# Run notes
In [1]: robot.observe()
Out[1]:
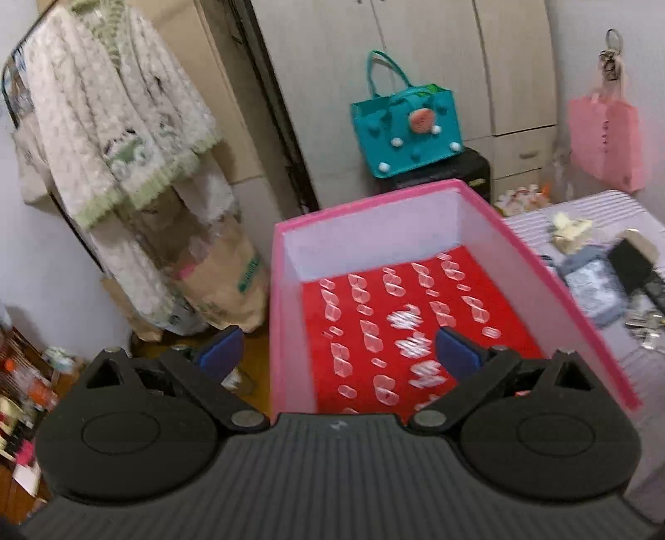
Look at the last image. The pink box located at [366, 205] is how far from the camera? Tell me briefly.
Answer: Close to 322 mm.
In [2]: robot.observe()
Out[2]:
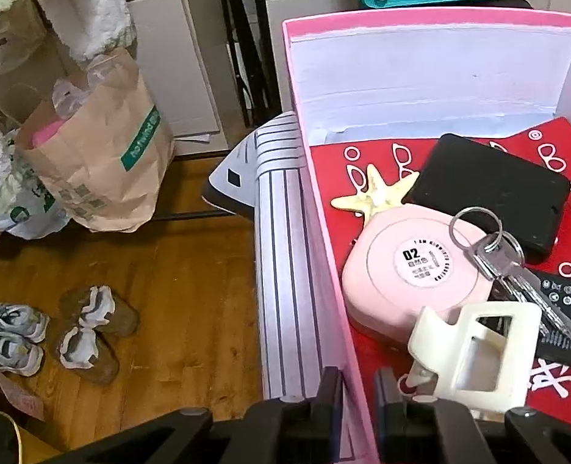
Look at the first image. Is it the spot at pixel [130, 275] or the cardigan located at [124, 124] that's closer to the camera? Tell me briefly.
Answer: The cardigan located at [124, 124] is closer to the camera.
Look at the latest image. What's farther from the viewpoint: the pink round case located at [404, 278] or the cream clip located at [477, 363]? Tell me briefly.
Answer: The pink round case is more distant.
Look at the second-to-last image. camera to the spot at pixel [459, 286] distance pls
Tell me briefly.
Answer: Depth: 310 mm.
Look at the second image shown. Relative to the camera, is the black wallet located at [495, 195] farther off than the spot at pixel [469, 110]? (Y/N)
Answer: N.
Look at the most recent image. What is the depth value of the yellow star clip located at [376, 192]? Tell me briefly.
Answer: Its depth is about 267 mm.
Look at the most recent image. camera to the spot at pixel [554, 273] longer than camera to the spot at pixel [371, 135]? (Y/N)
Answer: N.
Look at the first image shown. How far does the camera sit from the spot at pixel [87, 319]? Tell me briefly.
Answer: That's 999 mm.
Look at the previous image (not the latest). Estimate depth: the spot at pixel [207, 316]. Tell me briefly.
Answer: Depth: 1011 mm.
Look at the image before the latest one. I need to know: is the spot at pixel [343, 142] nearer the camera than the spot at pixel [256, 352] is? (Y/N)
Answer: Y.
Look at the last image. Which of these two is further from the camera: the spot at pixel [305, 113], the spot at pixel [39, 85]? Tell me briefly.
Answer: That would be the spot at pixel [39, 85].
